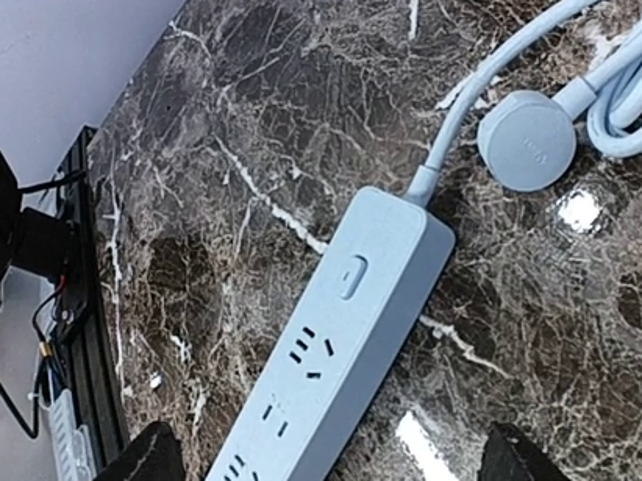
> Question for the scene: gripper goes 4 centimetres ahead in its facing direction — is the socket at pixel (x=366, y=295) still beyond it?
yes
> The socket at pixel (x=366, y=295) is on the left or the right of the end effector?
right
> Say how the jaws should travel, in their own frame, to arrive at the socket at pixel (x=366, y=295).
right: 1.2 centimetres, then down: 4.3 centimetres, then forward: 10.5 centimetres
